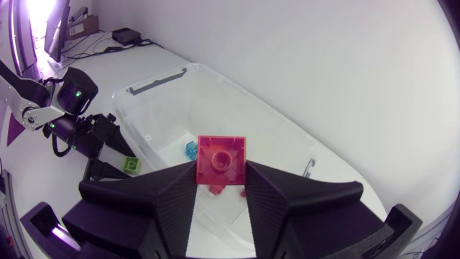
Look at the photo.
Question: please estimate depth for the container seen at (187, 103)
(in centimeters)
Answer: approx. 35.5 centimetres

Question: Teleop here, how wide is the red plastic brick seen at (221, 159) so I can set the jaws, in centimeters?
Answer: approx. 3.1 centimetres

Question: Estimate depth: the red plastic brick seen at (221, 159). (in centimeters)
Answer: approx. 10.1 centimetres

